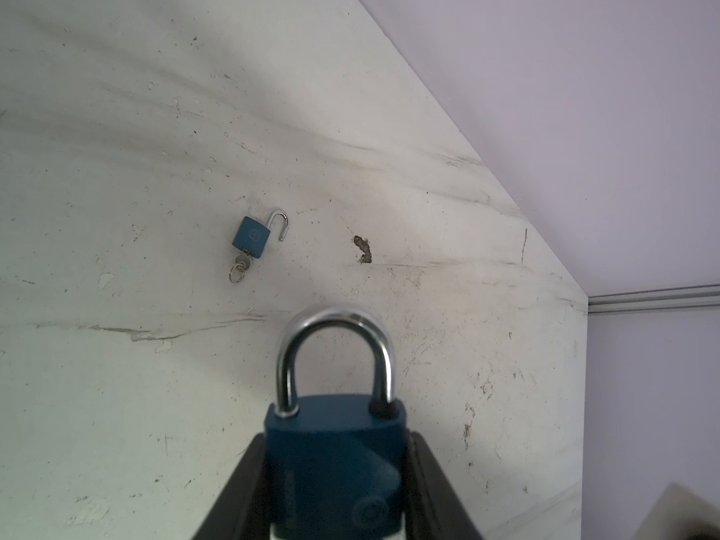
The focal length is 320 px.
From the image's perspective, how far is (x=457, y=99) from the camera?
49.8cm

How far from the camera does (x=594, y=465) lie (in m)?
0.63

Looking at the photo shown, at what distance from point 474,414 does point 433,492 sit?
15.72 inches

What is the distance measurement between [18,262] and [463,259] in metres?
0.45

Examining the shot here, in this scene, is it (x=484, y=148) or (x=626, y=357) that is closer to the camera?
(x=484, y=148)

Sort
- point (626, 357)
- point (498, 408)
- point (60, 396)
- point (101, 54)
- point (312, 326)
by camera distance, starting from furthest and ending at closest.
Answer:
point (626, 357) > point (498, 408) > point (101, 54) > point (60, 396) > point (312, 326)

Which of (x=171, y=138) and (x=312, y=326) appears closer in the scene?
(x=312, y=326)

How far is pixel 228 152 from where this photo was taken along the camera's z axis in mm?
270

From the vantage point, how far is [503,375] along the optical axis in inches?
19.14

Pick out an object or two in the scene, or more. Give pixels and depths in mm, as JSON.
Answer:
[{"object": "table", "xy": [86, 236], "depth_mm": 200}, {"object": "blue padlock", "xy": [336, 479], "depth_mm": 79}]

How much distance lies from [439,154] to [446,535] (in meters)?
0.46

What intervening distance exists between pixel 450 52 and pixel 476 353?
0.39 metres

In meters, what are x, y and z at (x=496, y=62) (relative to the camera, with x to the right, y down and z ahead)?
(0.180, -0.259, 0.444)

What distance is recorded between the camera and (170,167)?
0.783ft

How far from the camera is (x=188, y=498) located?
21.4 centimetres

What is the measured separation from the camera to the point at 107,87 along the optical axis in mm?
220

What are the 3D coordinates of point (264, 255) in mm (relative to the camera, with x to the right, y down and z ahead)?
(-84, -12, 277)

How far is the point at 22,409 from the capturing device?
0.556 ft
